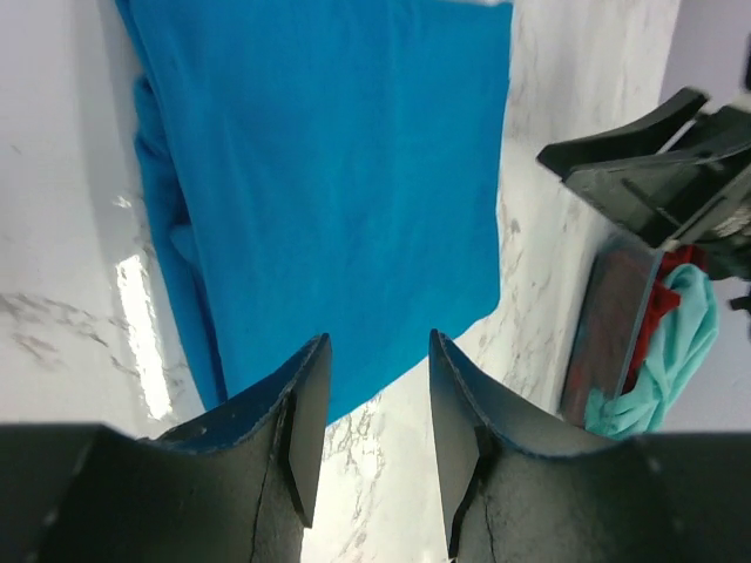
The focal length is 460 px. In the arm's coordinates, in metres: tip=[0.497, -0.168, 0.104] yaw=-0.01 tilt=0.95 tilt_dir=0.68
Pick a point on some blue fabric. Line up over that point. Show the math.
Blue fabric: pixel (319, 140)
Where the gripper would land: (251, 289)
Gap right in the image ≈ 0.042 m
Gap up in the image ≈ 0.060 m
Image right, in the arm's axes = (cos(yaw), sin(yaw)) = (cos(-0.01), sin(-0.01)) = (1.000, -0.010)
Image up, in the arm's axes = (-sin(yaw), cos(yaw)) = (0.010, 1.000)
Move = gap right * image right + gap up * image up = 0.042 * (1.000, -0.010) + 0.060 * (0.010, 1.000) = (0.043, 0.060) m
New position = tip + move = (0.497, -0.168) + (0.043, 0.060) = (0.540, -0.108) m
Length of the move = sqrt(0.043^2 + 0.060^2) = 0.074 m
Already lined up (within 0.02 m)? 0.074 >= 0.02, so no
